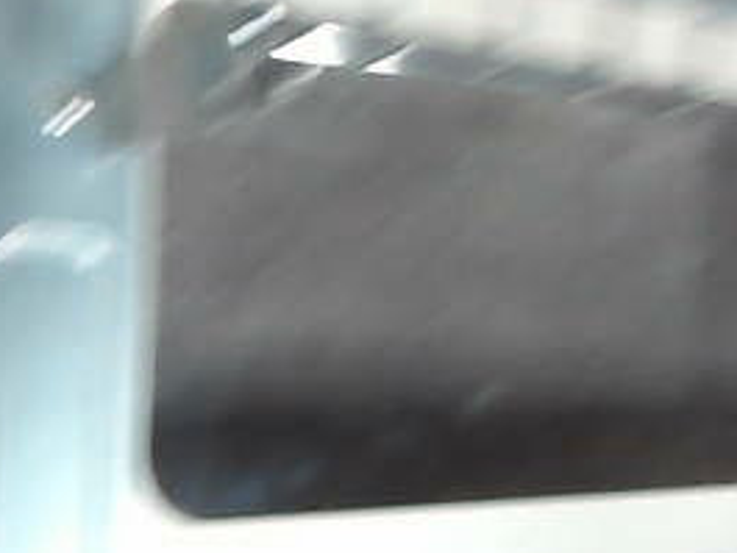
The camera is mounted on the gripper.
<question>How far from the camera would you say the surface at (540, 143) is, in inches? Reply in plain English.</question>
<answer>The surface at (540, 143) lies at roughly 12.7 inches from the camera.</answer>
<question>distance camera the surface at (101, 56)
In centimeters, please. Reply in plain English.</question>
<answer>The camera sees the surface at (101, 56) at a depth of 19.1 centimeters.</answer>
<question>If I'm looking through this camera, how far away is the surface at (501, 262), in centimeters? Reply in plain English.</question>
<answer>Relative to the camera, the surface at (501, 262) sits at a depth of 31.3 centimeters.</answer>
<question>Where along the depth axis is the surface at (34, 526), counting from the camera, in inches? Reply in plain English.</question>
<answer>The estimated depth of the surface at (34, 526) from the camera is 7.3 inches.</answer>
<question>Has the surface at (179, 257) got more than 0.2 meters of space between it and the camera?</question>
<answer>Yes</answer>
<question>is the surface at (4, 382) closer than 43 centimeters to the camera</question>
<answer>Yes</answer>
